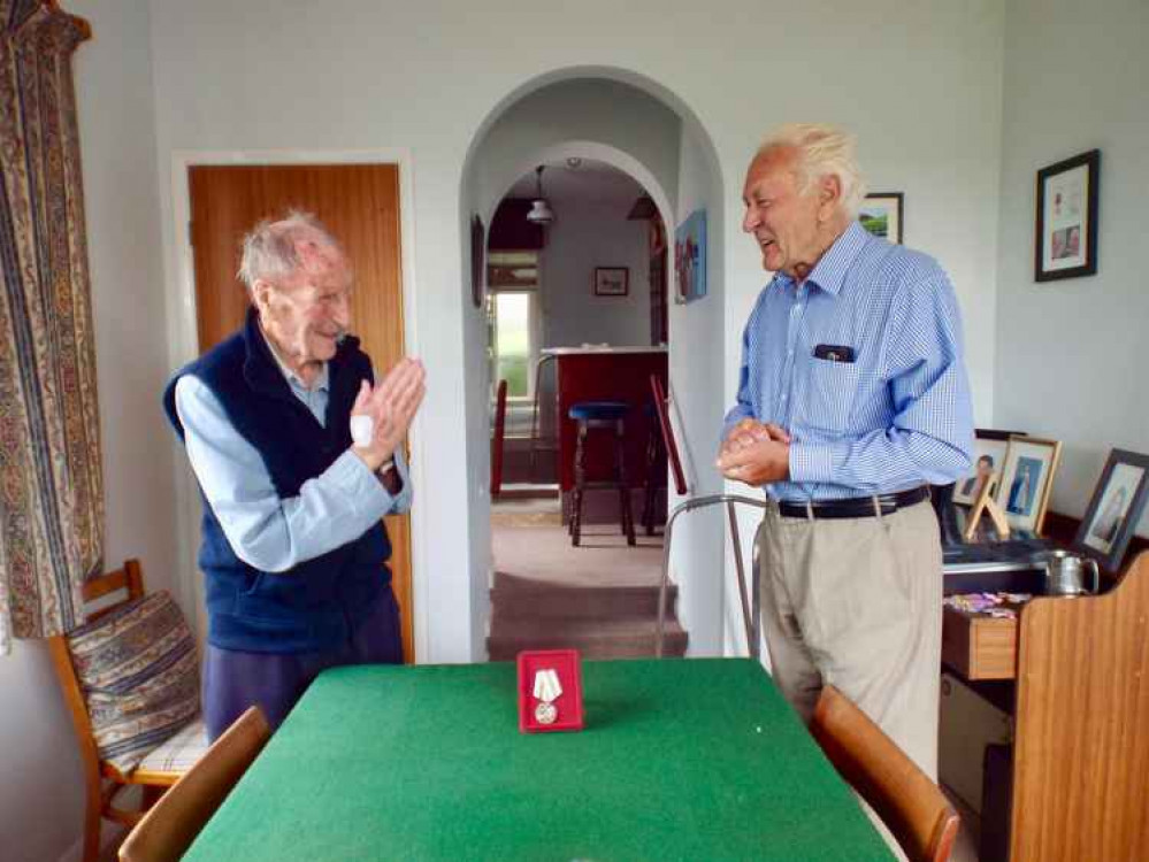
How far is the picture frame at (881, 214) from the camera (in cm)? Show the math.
Endpoints: (891, 191), (892, 242)
Physical size ≈ 17.1 cm
Apparent size = √((892 − 891)² + (242 − 191)²) = 51 px
Focal length ≈ 860 px
Depth = focal length × physical size / apparent size = 860 × 17.1 / 51 = 288.4 cm
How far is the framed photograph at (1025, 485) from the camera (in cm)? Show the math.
Endpoints: (1036, 437), (1016, 531)
Physical size ≈ 28.1 cm
Apparent size = √((1036 − 1016)² + (531 − 437)²) = 96 px
Depth = focal length × physical size / apparent size = 860 × 28.1 / 96 = 251.7 cm
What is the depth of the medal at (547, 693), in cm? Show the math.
Endpoints: (547, 668), (547, 725)
Physical size ≈ 8.4 cm
Apparent size = 725 − 668 = 57 px
Depth = focal length × physical size / apparent size = 860 × 8.4 / 57 = 126.7 cm
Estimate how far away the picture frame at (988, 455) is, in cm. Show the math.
Endpoints: (994, 428), (968, 505)
Physical size ≈ 25.3 cm
Apparent size = √((994 − 968)² + (505 − 428)²) = 81 px
Depth = focal length × physical size / apparent size = 860 × 25.3 / 81 = 268.6 cm
